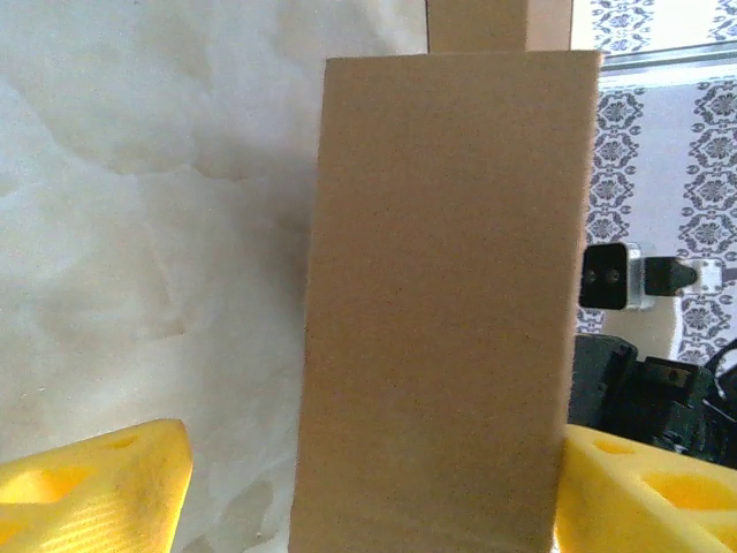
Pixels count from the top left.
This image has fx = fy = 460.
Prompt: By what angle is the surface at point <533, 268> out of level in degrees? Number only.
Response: 71

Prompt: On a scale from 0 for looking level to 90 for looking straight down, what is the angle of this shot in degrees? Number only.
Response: 29

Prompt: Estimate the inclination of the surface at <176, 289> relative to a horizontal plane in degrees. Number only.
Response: 0

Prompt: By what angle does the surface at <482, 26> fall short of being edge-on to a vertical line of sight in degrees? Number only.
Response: 0

